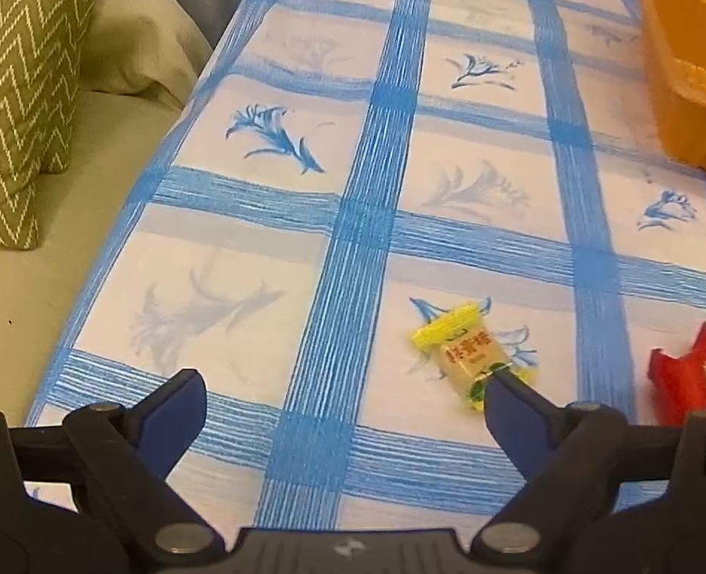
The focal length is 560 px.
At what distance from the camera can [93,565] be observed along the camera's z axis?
5.4cm

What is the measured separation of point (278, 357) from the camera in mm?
217

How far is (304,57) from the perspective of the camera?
1.134ft

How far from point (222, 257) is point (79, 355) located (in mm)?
77

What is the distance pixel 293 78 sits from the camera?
1.086 ft

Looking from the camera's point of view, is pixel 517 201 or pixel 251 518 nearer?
pixel 251 518

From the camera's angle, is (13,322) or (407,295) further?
(13,322)

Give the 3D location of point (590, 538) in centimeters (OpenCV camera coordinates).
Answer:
(2.9, 3.1, 5.9)

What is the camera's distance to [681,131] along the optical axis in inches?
11.72

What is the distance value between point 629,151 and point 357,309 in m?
0.219

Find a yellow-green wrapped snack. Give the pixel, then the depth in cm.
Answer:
[472, 361], 20.9 cm

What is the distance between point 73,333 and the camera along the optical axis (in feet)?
0.697

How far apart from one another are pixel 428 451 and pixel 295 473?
4.9 cm

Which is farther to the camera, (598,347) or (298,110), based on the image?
(298,110)

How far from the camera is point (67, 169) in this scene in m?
0.736

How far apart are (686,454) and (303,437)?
0.476 ft

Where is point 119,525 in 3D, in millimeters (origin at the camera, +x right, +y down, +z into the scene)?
(-31, 33, 66)

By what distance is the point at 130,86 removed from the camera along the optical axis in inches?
33.47
